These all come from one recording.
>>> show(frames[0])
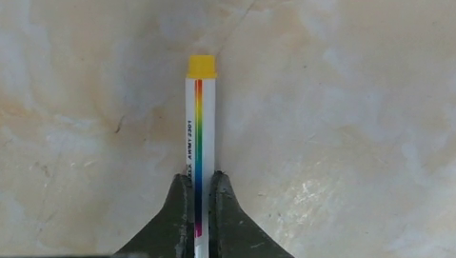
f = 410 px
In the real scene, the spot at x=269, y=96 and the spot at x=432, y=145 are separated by 6.6 centimeters, point to point.
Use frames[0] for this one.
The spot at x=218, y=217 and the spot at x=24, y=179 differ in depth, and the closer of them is the spot at x=218, y=217.
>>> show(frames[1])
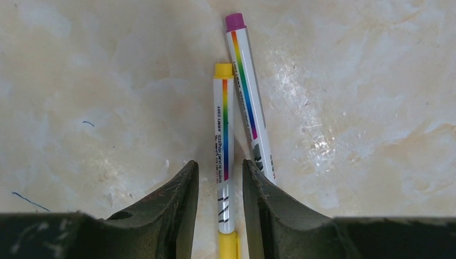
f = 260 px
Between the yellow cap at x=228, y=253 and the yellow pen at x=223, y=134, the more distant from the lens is the yellow cap.
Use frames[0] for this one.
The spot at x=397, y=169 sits 16.0 centimeters from the camera.
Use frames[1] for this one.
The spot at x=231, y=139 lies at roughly 14.3 centimeters from the camera.
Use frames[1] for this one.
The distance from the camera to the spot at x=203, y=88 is 14.2 centimeters.
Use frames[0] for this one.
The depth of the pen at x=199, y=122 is 14.2 centimeters.
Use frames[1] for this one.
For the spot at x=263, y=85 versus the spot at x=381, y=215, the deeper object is the spot at x=381, y=215.
